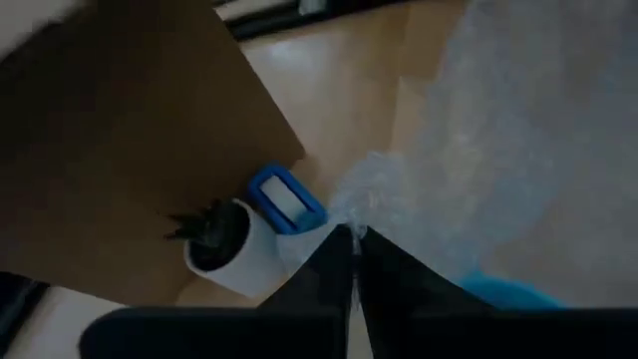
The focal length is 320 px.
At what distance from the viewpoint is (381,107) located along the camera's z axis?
16.02 inches

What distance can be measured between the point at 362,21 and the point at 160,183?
0.415 m

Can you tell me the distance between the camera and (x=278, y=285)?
331mm

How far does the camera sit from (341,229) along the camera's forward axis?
0.101m

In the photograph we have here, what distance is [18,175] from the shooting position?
0.214 m

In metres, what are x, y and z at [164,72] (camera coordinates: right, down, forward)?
(-0.123, -0.087, 0.253)

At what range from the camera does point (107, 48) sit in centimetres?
21.9

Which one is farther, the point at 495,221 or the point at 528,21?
the point at 528,21

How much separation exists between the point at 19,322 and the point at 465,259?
0.584m

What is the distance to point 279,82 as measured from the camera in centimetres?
52.6

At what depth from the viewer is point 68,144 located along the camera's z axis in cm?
22.7

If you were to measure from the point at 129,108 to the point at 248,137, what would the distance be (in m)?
0.119

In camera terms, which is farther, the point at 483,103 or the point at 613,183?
the point at 483,103

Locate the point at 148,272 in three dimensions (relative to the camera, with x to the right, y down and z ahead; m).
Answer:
(-0.175, 0.091, 0.323)

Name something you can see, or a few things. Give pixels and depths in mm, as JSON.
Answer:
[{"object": "box", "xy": [120, 151], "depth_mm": 253}, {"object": "bubble wrap", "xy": [499, 151], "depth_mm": 315}, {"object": "dark plant", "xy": [225, 244], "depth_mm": 277}]

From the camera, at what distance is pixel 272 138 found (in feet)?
1.194

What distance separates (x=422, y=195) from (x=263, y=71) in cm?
37.8

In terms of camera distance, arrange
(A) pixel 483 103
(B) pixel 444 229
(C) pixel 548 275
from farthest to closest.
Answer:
(A) pixel 483 103 > (B) pixel 444 229 > (C) pixel 548 275
